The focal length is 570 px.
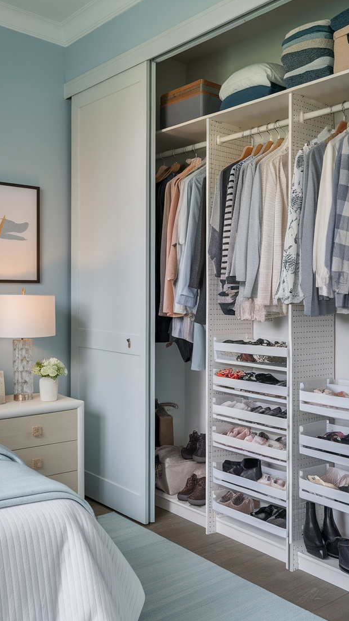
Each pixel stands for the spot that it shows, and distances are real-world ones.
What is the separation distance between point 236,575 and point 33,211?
2.34m

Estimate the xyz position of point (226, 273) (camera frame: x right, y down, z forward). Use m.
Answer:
(0.25, -0.18, 2.72)

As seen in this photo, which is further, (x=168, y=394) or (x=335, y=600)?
(x=168, y=394)

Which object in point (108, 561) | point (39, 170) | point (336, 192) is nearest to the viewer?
point (108, 561)

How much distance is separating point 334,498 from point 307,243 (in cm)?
106

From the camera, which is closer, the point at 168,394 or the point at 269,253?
the point at 269,253

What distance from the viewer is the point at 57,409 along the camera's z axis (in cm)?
308

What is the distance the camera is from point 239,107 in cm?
271

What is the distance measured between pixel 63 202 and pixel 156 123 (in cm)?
78

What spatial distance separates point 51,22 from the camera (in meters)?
3.51

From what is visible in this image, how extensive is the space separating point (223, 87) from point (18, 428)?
2039 mm

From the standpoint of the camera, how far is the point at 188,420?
373cm

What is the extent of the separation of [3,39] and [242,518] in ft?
9.88

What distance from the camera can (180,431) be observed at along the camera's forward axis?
3.75 m

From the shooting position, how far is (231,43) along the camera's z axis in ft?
10.9

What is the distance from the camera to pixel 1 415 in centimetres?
289

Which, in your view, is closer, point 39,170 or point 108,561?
point 108,561

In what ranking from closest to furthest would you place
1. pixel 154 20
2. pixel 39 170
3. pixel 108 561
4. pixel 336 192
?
1. pixel 108 561
2. pixel 336 192
3. pixel 154 20
4. pixel 39 170

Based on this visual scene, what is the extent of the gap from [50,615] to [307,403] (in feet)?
4.82

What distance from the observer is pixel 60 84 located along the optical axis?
364 cm

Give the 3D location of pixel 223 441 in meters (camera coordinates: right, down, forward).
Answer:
(0.25, 0.67, 2.88)

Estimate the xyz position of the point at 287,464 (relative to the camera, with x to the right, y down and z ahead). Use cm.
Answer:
(51, 70, 257)

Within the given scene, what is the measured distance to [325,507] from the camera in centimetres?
253
